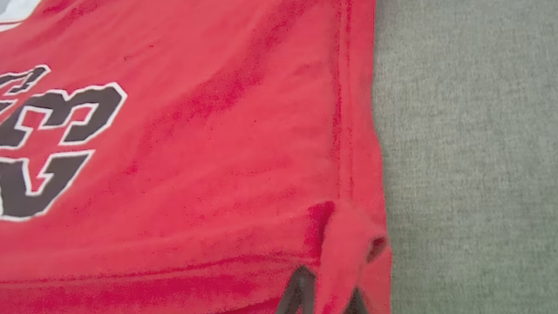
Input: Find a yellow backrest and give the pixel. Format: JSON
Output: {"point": null}
Input: What's the range from the camera to the garment at x=107, y=175 in inches? Format: JSON
Output: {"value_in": 8.3}
